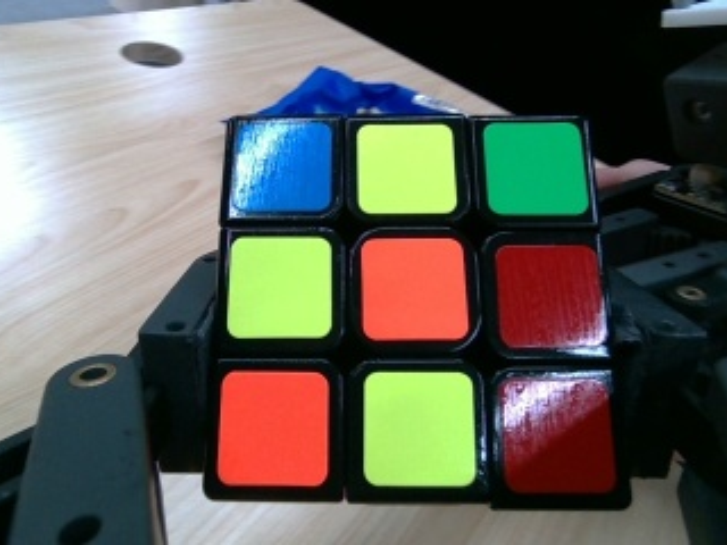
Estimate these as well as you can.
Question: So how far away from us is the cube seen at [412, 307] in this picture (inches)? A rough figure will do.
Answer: 3

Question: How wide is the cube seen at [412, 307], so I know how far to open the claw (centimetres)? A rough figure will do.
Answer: 6

